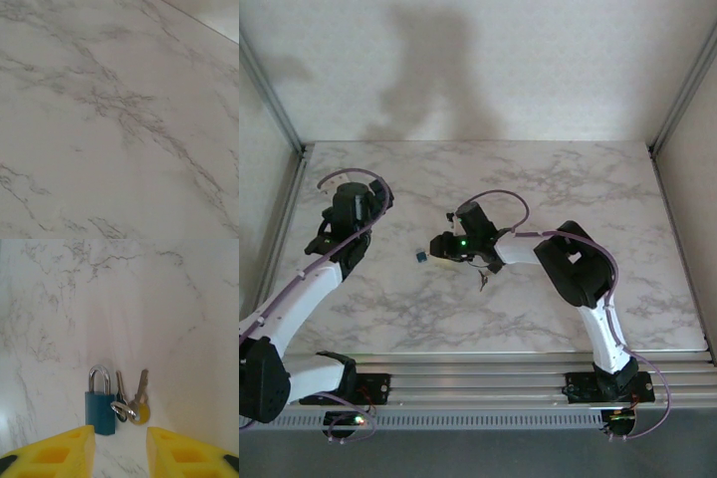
The z-distance from the camera to point column 130, row 228 is 319mm.
The range from the camera to point column 24, row 86 is 355mm.
The camera is separated from point column 133, row 144 by 363mm.
Seen from the camera, of point column 64, row 64 and point column 23, row 235 the further one is point column 64, row 64.
As the crow flies, point column 130, row 228 to point column 134, row 105 is 134mm.
Point column 175, row 15 is at a depth of 487mm.
The real-world distance between point column 133, row 144 and point column 64, row 64 is approximately 120mm.
From where the picture was taken, point column 134, row 105 is about 387mm away.
